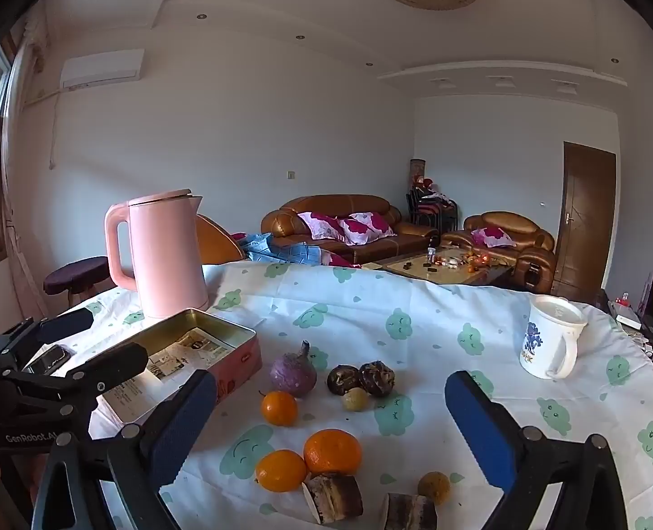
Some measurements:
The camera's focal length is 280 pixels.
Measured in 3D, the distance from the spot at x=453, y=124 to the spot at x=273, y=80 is 9.6 feet.
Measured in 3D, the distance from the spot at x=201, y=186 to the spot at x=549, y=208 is 14.3 feet.
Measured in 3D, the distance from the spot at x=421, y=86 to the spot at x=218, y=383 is 15.9 feet.
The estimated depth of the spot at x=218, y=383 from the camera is 0.9 feet.
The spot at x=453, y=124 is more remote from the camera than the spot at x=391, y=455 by 11.8 feet.
